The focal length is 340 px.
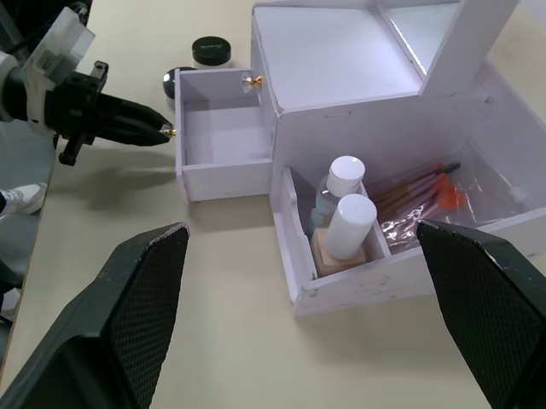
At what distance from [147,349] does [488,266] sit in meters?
0.074

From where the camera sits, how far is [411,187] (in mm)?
320

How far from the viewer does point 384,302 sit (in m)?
0.293

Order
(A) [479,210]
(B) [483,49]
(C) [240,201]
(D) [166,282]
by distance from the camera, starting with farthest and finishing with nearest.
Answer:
(C) [240,201], (A) [479,210], (B) [483,49], (D) [166,282]

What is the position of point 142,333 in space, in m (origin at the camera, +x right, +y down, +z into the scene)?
(-0.027, 0.027, 0.067)

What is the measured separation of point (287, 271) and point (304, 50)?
0.192m

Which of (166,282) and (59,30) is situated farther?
(59,30)

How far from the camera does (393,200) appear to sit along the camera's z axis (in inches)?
12.48

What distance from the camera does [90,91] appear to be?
0.961 feet

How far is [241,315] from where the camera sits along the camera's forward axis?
0.279 metres

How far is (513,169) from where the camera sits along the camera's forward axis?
10.41 inches

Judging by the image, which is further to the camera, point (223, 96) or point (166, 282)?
point (223, 96)

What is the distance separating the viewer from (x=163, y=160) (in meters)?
0.364

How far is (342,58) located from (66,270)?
0.987ft

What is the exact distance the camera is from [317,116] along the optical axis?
249 mm

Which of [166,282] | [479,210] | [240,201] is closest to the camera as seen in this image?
[166,282]

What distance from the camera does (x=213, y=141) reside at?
36.2 cm

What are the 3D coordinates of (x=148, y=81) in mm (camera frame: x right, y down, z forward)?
(-164, -156, 437)

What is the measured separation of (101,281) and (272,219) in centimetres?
27.1

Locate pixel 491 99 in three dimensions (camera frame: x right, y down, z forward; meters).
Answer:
(0.178, -0.084, 0.275)

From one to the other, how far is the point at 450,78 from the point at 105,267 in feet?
0.842

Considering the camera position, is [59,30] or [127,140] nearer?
[59,30]

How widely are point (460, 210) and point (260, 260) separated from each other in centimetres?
18.4
